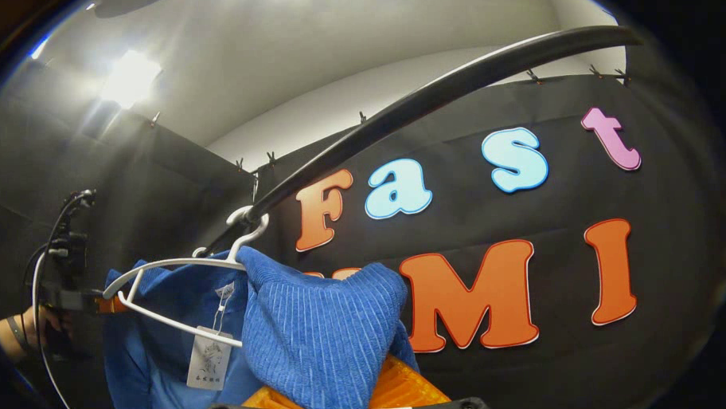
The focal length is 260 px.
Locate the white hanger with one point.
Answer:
(179, 294)

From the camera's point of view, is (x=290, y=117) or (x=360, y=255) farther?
(x=290, y=117)

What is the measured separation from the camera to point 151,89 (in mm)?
1487

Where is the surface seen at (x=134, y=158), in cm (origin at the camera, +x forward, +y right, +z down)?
(74.9, -97.9, -26.8)

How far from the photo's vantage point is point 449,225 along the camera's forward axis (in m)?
0.69

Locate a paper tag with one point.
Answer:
(209, 359)

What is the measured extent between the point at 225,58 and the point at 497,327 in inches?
97.34

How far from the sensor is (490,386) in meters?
0.42

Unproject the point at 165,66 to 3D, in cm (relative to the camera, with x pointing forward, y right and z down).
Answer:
(133.3, -159.0, -140.5)

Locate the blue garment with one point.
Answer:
(314, 343)

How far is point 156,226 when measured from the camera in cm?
78.2

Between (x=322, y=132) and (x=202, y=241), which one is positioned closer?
(x=202, y=241)

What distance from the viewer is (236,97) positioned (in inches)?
77.28

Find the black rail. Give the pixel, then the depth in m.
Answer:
(435, 99), 0.131 m

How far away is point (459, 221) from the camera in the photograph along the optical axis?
0.68 metres

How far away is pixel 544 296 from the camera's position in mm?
468

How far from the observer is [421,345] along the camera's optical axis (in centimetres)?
57.5

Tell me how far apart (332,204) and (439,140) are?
1.585 ft

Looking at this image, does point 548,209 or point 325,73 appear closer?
point 548,209

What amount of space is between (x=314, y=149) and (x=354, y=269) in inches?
27.98

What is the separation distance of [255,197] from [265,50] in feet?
4.73
